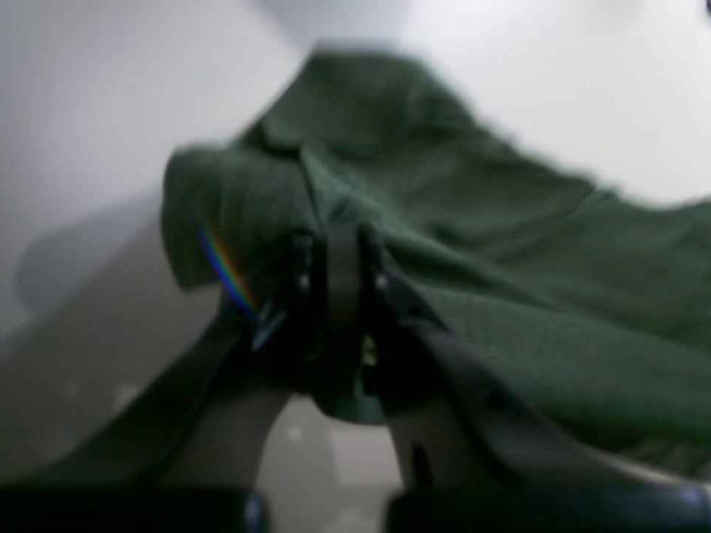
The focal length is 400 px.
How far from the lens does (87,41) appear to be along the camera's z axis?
0.710ft

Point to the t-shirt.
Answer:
[518,245]

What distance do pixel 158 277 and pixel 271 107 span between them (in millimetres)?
122

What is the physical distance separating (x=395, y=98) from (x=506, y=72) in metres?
0.127

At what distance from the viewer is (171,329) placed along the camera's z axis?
0.224m

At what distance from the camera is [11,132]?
7.91 inches

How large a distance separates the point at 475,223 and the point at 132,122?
0.217m

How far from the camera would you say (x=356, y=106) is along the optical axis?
0.807ft

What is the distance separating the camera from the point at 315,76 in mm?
248

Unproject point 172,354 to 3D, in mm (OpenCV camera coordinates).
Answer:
(-104, 51, 223)

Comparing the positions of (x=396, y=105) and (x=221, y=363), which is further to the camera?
(x=396, y=105)

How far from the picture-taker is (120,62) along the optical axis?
22.2 cm

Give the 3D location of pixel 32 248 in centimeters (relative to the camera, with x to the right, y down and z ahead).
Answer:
(-17.0, -1.0, 20.1)

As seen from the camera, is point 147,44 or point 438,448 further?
point 147,44

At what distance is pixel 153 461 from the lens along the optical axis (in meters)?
0.050

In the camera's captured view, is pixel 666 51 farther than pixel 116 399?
Yes

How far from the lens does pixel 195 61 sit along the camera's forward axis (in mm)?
238

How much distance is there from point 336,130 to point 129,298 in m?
0.154
